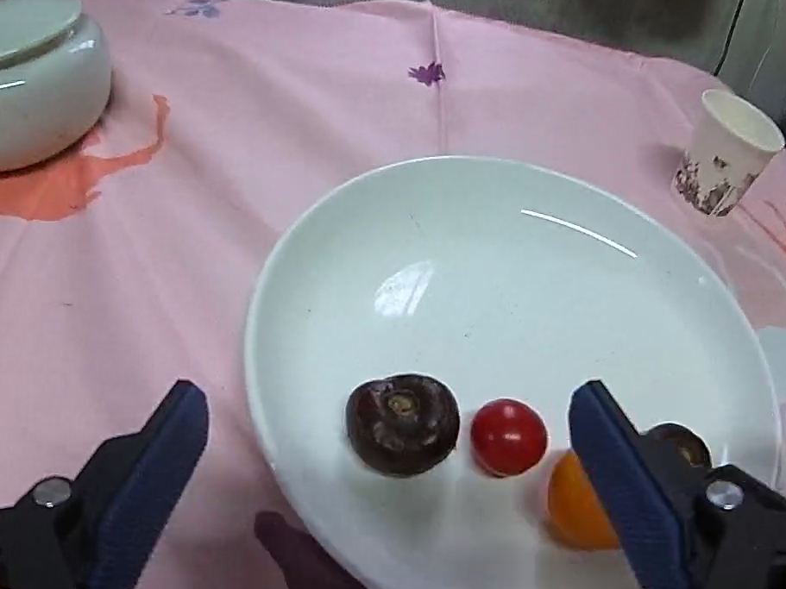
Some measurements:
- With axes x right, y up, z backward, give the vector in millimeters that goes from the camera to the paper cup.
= (232, 65, -295)
